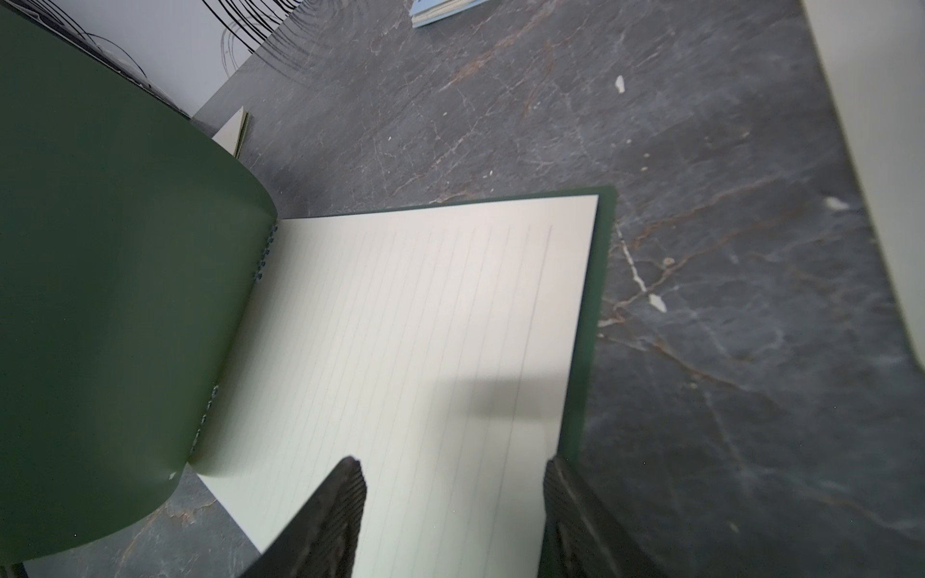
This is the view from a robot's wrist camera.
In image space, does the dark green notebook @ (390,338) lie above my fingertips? yes
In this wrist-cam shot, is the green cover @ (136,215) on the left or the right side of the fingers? left
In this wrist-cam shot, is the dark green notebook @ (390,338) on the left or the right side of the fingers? left
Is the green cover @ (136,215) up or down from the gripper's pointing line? up
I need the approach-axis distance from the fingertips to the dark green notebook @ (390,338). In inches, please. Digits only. 2.8
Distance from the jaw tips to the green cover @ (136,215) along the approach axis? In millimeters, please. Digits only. 100
